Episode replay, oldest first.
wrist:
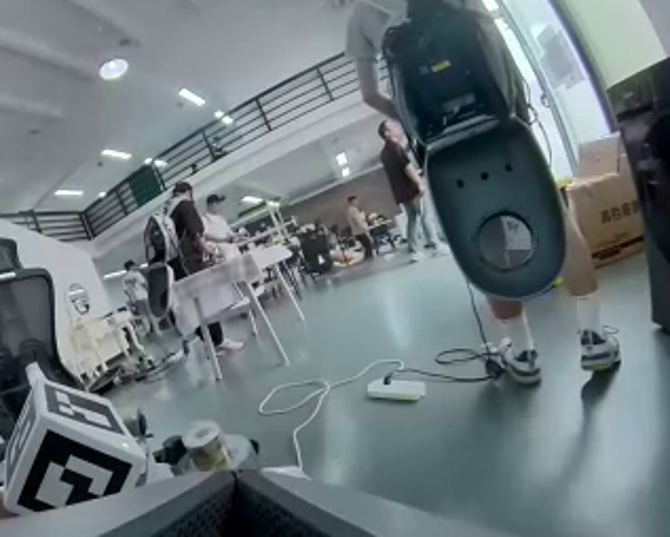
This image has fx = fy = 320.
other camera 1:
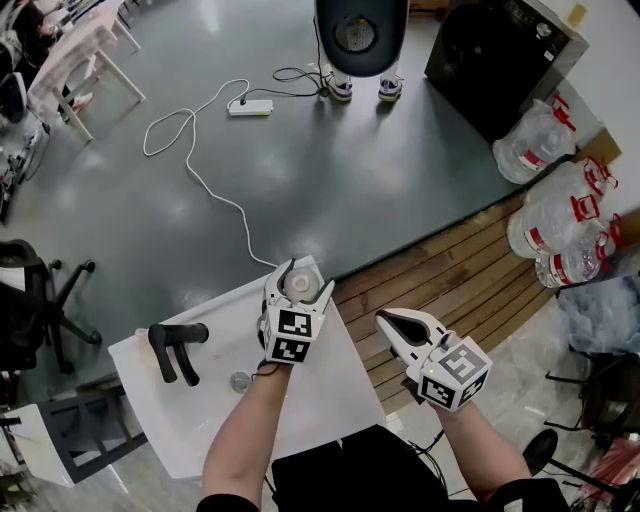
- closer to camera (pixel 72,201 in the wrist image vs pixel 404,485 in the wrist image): pixel 404,485 in the wrist image
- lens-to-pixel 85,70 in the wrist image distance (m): 4.8
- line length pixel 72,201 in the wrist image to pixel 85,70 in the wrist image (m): 3.3
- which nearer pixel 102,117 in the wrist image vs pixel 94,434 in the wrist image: pixel 94,434 in the wrist image
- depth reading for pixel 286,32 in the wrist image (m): 5.6
